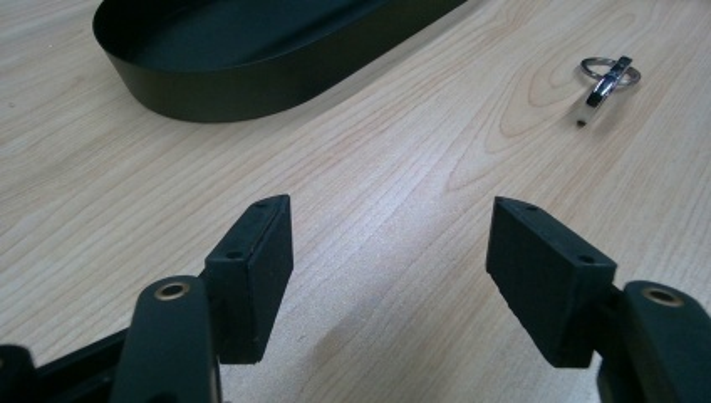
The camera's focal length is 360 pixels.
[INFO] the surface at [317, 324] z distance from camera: 12 cm.
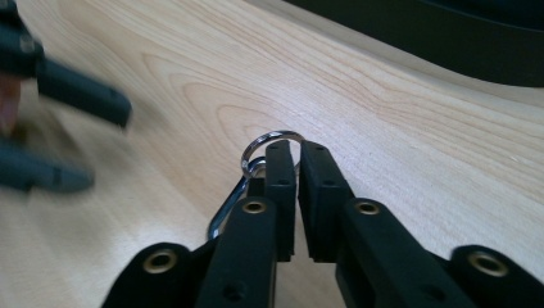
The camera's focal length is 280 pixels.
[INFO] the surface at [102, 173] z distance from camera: 14 cm.
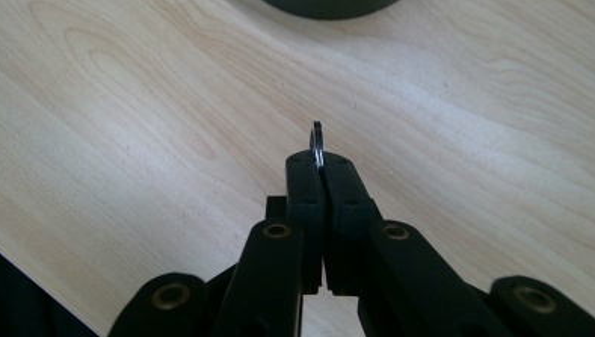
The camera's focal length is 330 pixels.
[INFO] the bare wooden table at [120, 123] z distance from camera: 20 cm.
